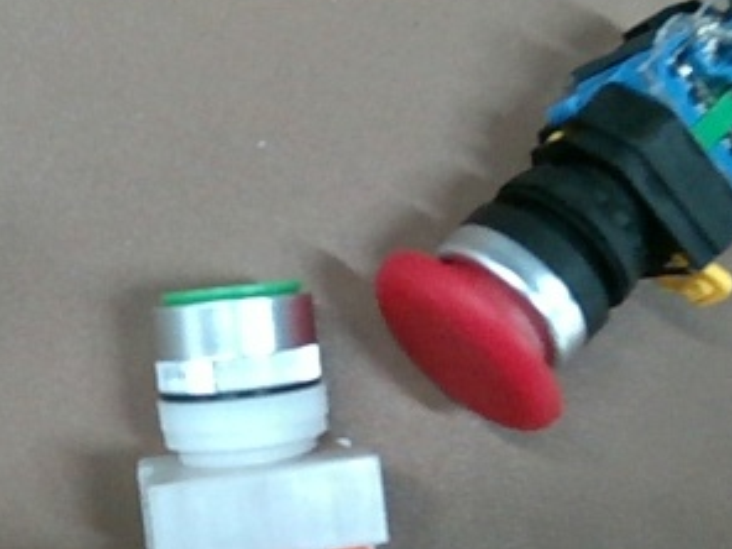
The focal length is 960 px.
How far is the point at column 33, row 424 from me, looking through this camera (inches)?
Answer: 6 inches
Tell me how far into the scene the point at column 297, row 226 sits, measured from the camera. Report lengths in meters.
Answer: 0.17 meters
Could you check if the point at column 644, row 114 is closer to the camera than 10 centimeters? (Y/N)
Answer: N
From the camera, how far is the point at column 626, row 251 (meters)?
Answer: 0.16 meters
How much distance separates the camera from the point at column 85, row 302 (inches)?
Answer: 6 inches
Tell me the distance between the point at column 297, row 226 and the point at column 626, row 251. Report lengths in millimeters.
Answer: 56 millimeters
